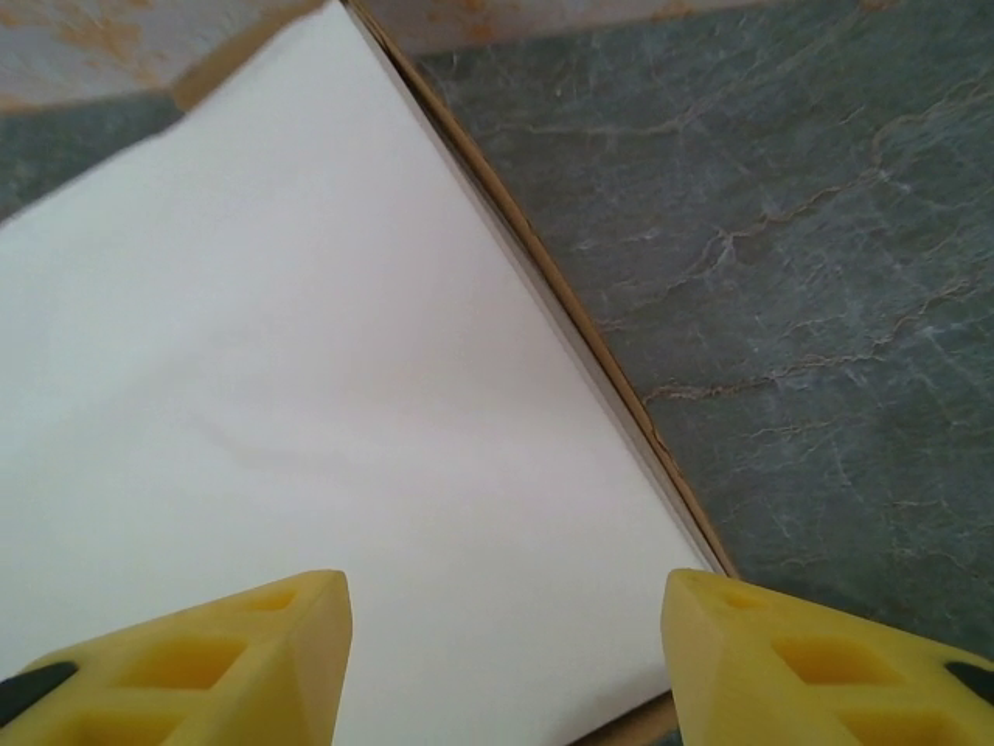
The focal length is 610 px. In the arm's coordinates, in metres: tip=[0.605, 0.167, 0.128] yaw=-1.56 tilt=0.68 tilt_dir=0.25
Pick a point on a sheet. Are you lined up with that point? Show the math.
Sheet: at (288, 361)
Going straight down, the gripper lands at: (546, 560)
Error right in the picture ≈ -0.068 m
Error up in the picture ≈ 0.050 m
Picture right, in the arm's axes = (cos(yaw), sin(yaw)) = (cos(-1.56), sin(-1.56)) = (0.011, -1.000)
Picture up, in the arm's axes = (-sin(yaw), cos(yaw)) = (1.000, 0.011)
Move = error right · picture right + error up · picture up = -0.068 · (0.011, -1.000) + 0.050 · (1.000, 0.011) = (0.049, 0.069) m
Goal = tip + move = (0.605, 0.167) + (0.049, 0.069) = (0.654, 0.236) m
Distance to move = √(0.049² + 0.069²) = 0.085 m
Lined up (within 0.02 m)? 0.085 ≥ 0.02, so no
